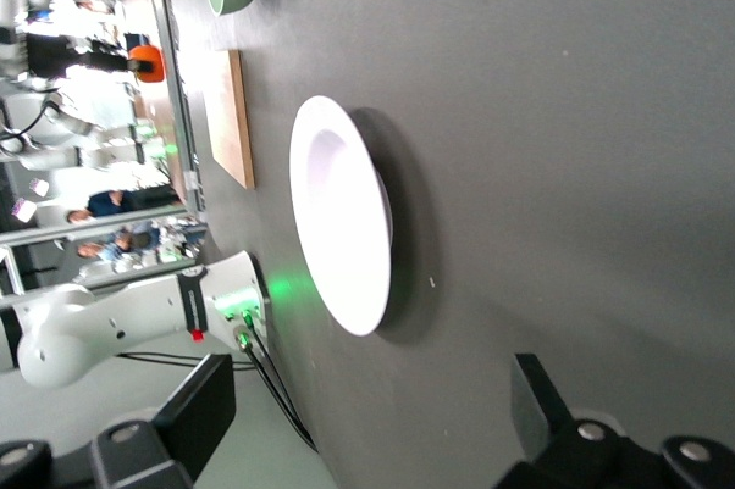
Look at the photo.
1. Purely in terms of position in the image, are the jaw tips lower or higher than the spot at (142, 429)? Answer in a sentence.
The jaw tips are higher in the image.
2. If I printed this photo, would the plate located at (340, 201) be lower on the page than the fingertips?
No.
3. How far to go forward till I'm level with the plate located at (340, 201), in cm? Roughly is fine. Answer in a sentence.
Counting only the direction the gripper points, the plate located at (340, 201) is ahead of the jaw tips by 31 cm.
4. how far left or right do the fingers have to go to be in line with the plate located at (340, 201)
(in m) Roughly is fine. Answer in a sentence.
Taken left-right from the claw, the plate located at (340, 201) is located 0.04 m left.
